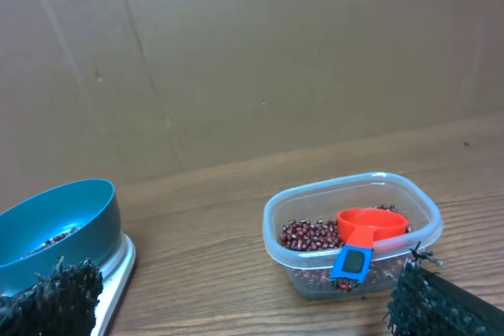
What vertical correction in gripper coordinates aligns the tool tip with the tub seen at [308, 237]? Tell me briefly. Shift 13.6 cm down.
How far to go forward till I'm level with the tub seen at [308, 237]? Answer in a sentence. Depth-wise, along the approach, the tub seen at [308, 237] lies in front of the fingers by 19.7 cm.
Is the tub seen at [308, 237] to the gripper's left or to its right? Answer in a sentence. In this image, the tub seen at [308, 237] sits on the gripper's right.
